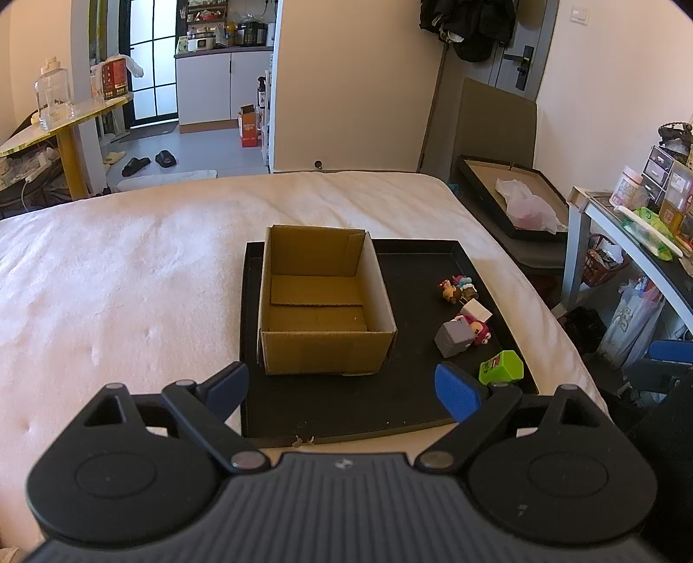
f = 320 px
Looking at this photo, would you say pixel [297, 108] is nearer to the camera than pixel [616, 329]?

No

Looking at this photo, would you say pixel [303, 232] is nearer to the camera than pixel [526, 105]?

Yes

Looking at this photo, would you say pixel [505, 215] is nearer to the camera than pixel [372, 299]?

No

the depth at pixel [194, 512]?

1.6 inches

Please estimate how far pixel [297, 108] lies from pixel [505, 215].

49.6 inches

